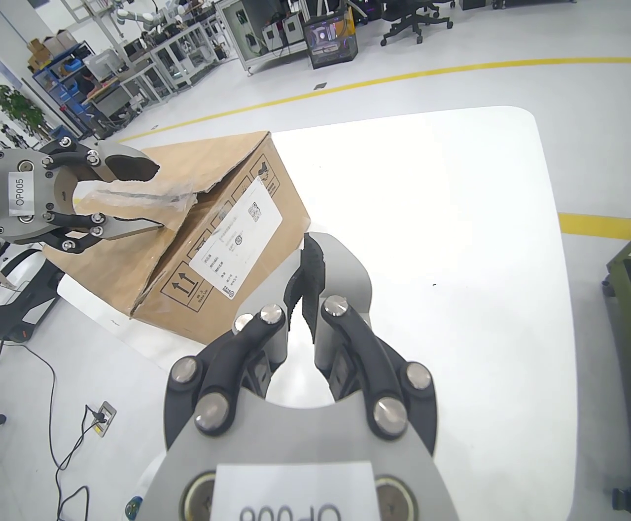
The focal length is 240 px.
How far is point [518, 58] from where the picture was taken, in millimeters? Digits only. 1496
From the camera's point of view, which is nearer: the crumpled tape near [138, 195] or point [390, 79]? crumpled tape near [138, 195]
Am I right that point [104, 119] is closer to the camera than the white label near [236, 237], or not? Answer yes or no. no
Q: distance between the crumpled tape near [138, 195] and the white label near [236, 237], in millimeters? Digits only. 144
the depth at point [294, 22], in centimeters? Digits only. 259.7
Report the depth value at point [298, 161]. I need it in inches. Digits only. 20.6
